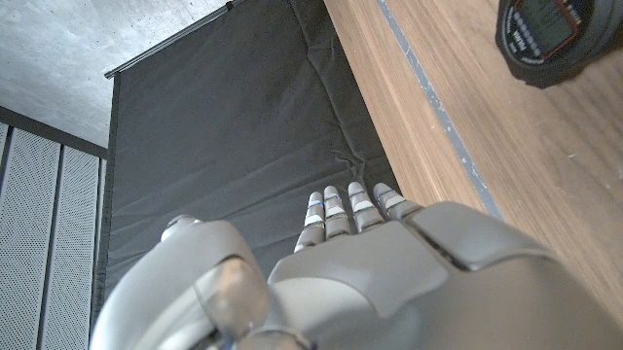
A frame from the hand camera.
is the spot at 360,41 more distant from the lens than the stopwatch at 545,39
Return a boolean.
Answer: true
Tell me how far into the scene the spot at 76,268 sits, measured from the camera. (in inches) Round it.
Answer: approx. 44 in
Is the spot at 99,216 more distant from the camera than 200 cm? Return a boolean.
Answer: false
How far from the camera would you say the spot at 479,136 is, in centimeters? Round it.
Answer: approx. 21 cm
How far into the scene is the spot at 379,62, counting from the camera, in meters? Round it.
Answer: approx. 0.40 m
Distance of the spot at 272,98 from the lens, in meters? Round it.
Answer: approx. 0.66 m
